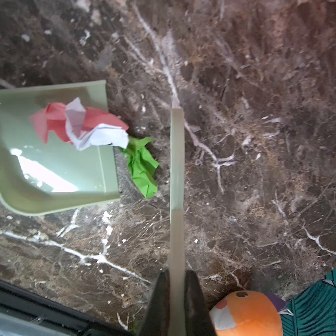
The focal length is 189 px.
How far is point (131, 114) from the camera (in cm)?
21.5
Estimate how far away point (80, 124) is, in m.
0.18
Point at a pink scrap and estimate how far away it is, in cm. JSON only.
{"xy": [50, 123], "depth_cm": 18.5}
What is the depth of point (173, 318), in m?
0.07
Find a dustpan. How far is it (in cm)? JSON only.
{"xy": [39, 174], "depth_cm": 22.3}
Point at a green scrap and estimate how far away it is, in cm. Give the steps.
Location: (142, 166)
Endpoints: (133, 136), (156, 192)
Apparent size = √((156 - 133)² + (192 - 136)²) = 61 px
Actual size ≈ 7.3 cm
Distance from the camera = focal length · actual size / apparent size = 189 · 7.3 / 61 = 22.6 cm
